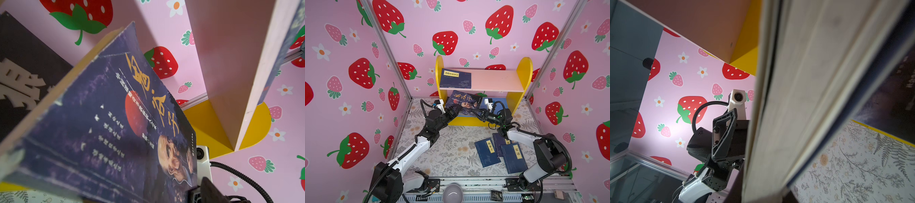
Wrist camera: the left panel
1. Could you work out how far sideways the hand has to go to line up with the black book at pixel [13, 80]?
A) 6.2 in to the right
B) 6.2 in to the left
B) 6.2 in to the left
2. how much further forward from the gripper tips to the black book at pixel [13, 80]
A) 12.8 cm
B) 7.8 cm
B) 7.8 cm
